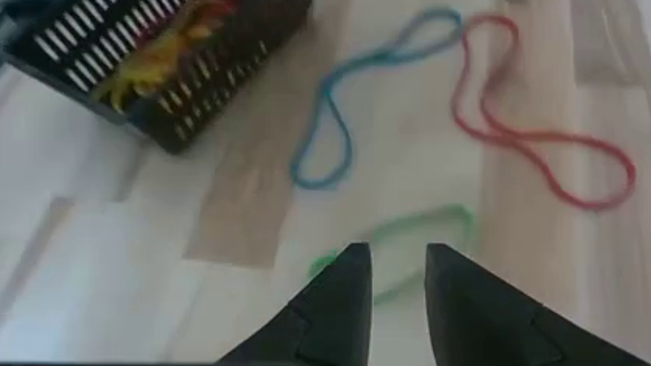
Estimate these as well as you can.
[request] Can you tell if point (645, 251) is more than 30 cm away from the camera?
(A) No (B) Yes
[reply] (A)
